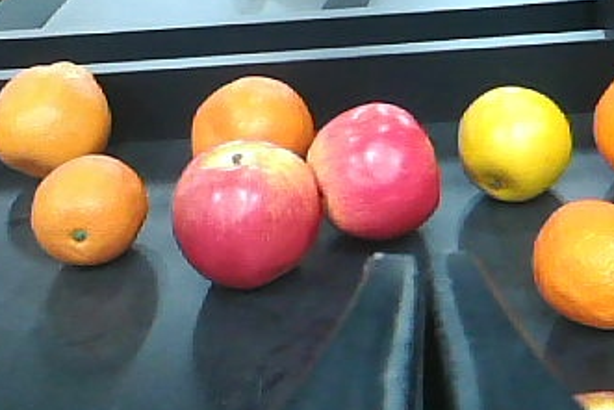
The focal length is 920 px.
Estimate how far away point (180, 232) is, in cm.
58.3
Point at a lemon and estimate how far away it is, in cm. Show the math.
Location: (516, 132)
Opposite edges: (515, 86), (515, 201)
Size in pixels = 201 - 86 = 115 px
Physical size ≈ 8.4 cm
Depth = focal length * physical size / size in pixels = 920 * 8.4 / 115 = 67.2 cm
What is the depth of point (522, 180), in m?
0.651
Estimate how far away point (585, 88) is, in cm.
81.0
